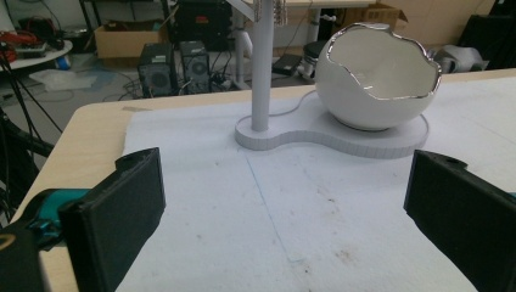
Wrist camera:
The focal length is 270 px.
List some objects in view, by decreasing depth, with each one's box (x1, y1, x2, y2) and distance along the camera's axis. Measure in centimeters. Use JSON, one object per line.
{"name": "cardboard box", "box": [381, 0, 495, 49], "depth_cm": 276.3}
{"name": "cardboard box", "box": [332, 2, 408, 33], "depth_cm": 215.9}
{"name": "cardboard box", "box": [95, 21, 169, 58], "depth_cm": 212.7}
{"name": "black computer speaker", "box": [179, 41, 212, 94], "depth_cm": 155.7}
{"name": "black computer speaker", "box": [138, 43, 179, 97], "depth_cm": 139.0}
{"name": "white ceramic bowl", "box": [315, 23, 441, 130], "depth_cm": 35.6}

